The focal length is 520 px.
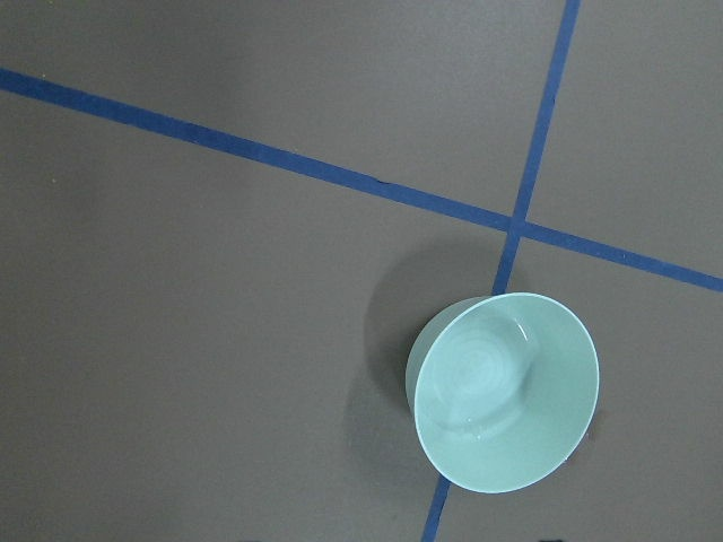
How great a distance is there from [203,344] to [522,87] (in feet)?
0.80

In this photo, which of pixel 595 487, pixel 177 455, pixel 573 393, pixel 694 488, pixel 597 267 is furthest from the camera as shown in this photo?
pixel 694 488

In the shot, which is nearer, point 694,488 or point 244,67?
point 244,67

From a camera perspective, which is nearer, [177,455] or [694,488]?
[177,455]

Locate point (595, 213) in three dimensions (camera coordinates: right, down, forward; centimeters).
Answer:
(15.5, -3.9, 34.7)

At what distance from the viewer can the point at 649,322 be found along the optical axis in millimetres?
371

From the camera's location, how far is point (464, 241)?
1.070 ft

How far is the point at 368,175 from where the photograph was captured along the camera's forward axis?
305 millimetres

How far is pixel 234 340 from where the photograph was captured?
29.8 cm

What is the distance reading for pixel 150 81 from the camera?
26.9cm

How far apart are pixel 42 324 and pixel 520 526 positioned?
329 mm

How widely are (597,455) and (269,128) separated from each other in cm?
31.6

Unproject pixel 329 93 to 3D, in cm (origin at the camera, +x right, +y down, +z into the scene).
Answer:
(-1.8, -10.1, 29.3)

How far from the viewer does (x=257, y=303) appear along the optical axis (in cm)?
29.9

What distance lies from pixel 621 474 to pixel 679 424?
0.195 ft

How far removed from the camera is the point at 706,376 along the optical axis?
0.39m

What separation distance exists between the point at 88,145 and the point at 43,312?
89 mm

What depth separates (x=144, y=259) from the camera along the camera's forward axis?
280 mm

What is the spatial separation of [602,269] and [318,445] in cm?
22.1

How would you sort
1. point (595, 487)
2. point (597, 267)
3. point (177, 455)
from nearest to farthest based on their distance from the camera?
point (177, 455) < point (597, 267) < point (595, 487)

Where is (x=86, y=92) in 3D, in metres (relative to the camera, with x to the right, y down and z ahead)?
(-0.138, -0.091, 0.262)

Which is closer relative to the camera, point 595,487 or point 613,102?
point 613,102

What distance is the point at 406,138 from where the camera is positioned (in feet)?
1.01
